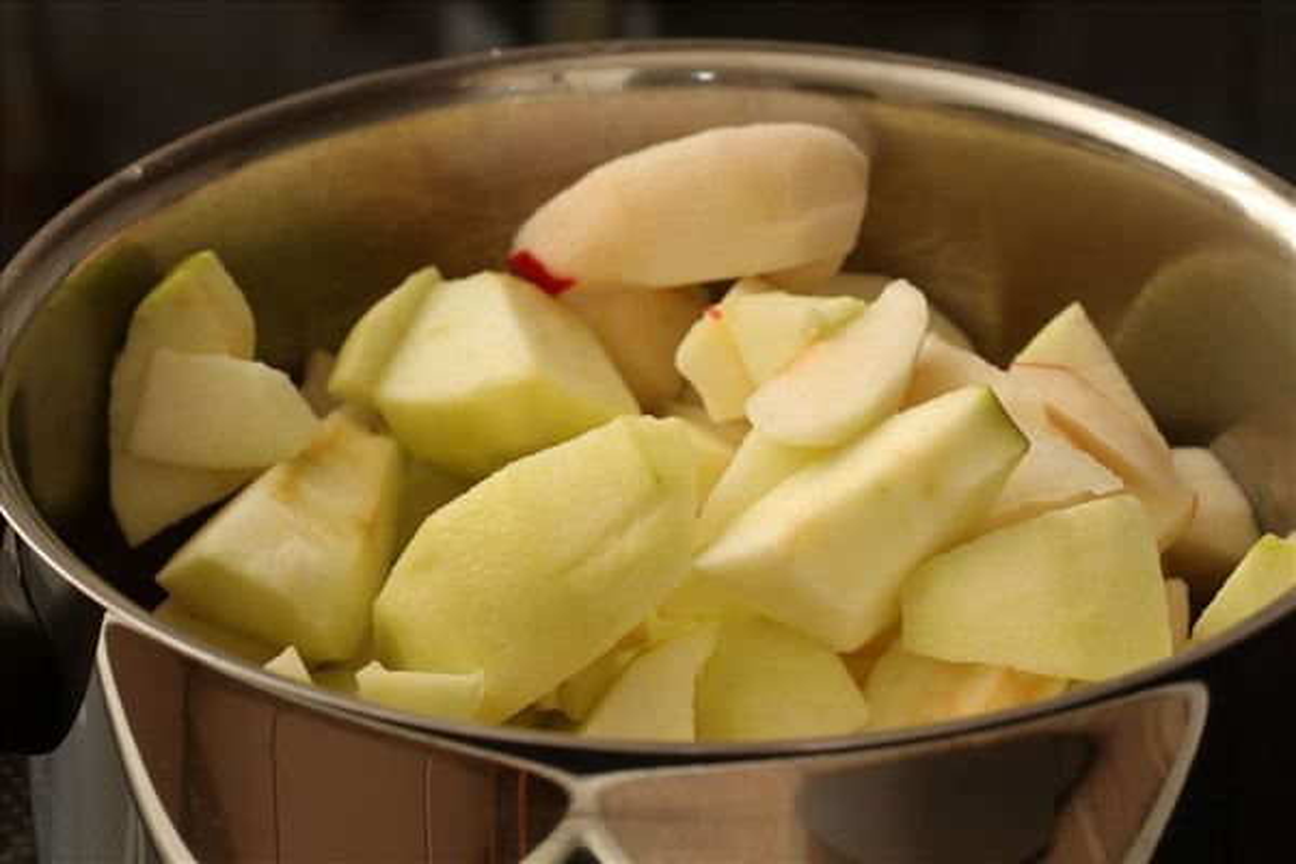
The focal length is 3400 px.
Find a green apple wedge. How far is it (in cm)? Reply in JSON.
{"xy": [700, 210], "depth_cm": 56.0}
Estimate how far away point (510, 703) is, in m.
0.476
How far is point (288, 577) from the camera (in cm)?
50.8
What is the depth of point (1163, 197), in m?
0.566
